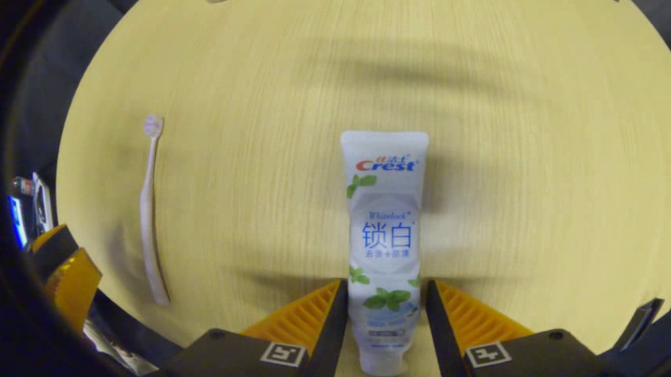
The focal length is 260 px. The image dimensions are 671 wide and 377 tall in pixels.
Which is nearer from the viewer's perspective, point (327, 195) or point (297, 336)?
point (297, 336)

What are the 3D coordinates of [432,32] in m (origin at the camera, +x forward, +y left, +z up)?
(0.134, -0.060, 0.122)

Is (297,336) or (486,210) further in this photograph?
(486,210)

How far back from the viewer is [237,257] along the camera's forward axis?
0.15m

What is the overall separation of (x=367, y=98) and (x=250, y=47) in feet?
0.37

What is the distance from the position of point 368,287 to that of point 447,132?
10.3 cm

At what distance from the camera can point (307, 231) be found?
5.59 inches

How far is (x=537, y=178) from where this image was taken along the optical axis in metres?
0.12

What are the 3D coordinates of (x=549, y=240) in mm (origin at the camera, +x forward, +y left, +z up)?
(111, -126, -39)

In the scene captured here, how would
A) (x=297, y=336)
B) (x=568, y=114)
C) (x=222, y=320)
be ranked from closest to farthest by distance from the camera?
(x=297, y=336) < (x=568, y=114) < (x=222, y=320)

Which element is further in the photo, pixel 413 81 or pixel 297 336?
pixel 413 81

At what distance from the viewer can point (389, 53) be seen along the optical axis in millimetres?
139

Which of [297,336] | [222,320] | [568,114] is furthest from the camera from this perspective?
[222,320]

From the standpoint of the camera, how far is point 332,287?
126mm

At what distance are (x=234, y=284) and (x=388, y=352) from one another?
0.11m

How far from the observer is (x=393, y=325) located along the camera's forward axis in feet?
0.36

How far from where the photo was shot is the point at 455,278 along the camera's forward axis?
123mm

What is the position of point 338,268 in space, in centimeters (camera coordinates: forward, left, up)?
(13.7, 0.0, -5.1)

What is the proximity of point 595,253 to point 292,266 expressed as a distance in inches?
8.08

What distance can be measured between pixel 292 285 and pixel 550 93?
0.724 feet

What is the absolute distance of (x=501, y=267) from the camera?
0.12 m

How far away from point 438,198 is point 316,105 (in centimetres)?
9.3

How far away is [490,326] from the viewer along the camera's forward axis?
0.07m
